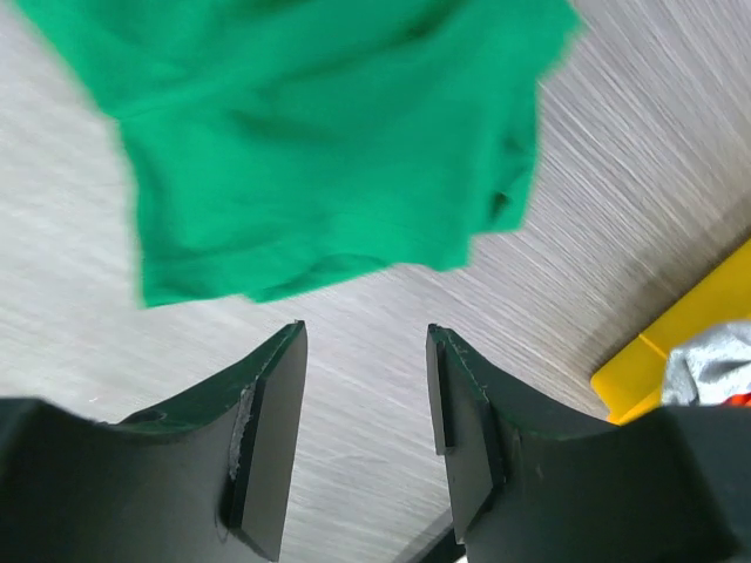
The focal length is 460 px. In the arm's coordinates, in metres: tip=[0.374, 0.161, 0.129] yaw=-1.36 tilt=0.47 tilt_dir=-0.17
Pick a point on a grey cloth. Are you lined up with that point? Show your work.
Grey cloth: at (708, 370)
Spot straight below the gripper: (337, 241)
Offset right in the image ~ 0.201 m
Offset up in the image ~ -0.071 m
Image right, in the arm's axes = (cos(yaw), sin(yaw)) = (cos(-1.36), sin(-1.36)) = (0.209, -0.978)
Image up, in the arm's axes = (-sin(yaw), cos(yaw)) = (0.978, 0.209)
Move = offset right * image right + offset up * image up = 0.201 * (0.209, -0.978) + (-0.071) * (0.978, 0.209) = (-0.027, -0.211) m
Target = tip + move = (0.374, 0.161) + (-0.027, -0.211) = (0.347, -0.050) m
Length of the move = sqrt((-0.027)**2 + (-0.211)**2) = 0.213 m
Lined up (within 0.02 m)? 0.213 >= 0.02, so no
